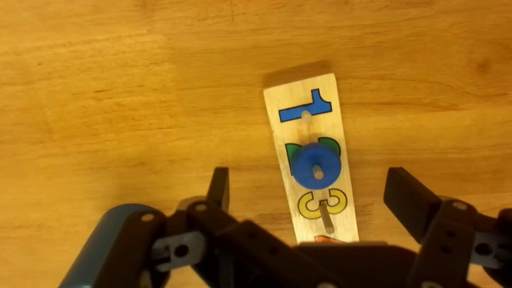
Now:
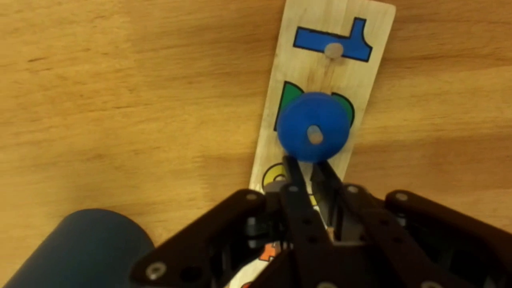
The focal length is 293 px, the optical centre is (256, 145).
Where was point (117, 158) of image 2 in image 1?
[155, 165]
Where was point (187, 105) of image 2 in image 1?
[213, 129]
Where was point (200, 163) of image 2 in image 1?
hidden
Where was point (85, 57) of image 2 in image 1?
[139, 90]
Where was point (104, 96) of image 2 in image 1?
[150, 119]
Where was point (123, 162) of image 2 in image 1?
[160, 168]
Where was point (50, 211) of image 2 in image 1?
[97, 205]
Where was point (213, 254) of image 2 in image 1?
on the gripper
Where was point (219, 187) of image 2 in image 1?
[233, 190]
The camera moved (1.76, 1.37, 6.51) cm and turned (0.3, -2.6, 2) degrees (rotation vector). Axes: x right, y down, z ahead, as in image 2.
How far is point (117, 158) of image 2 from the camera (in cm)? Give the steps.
Match in image 1: (155, 165)
Lens distortion: small
Without the rotation = (155, 165) rotated by (-0.3, 2.6, -2) degrees = (170, 169)
Disparity in x = 170 - 117 = 53 px
Pixels from centre = 170 - 256 = -86 px
Depth = (focal length * move right - pixels from centre * move ahead) / disparity = (293 * 1.76 - (-86) * 6.51) / 53 = (515.68 - (-559.86)) / 53 = 1075.54 / 53 = 20.3 cm
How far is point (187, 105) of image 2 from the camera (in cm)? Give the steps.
Match in image 1: (213, 129)
Lens distortion: small
Without the rotation = (213, 129) rotated by (-0.3, 2.6, -2) degrees = (226, 132)
Disparity in x = 226 - 187 = 39 px
Pixels from centre = 226 - 256 = -30 px
Depth = (focal length * move right - pixels from centre * move ahead) / disparity = (293 * 1.76 - (-30) * 6.51) / 39 = (515.68 - (-195.3)) / 39 = 710.98 / 39 = 18.2 cm
